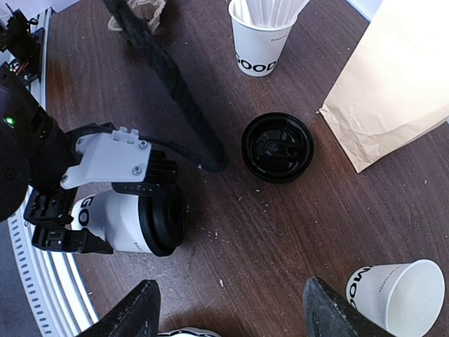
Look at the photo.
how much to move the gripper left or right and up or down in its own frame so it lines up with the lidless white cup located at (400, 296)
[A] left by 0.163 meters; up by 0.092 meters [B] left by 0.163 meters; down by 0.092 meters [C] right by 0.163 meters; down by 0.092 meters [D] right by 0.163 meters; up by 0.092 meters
C
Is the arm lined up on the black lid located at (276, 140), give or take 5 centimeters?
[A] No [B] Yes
A
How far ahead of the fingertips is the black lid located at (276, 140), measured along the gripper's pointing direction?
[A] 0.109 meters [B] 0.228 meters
B
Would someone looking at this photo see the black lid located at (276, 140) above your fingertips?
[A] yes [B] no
A
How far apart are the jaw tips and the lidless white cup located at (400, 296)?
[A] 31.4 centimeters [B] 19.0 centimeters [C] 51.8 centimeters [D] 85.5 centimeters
B
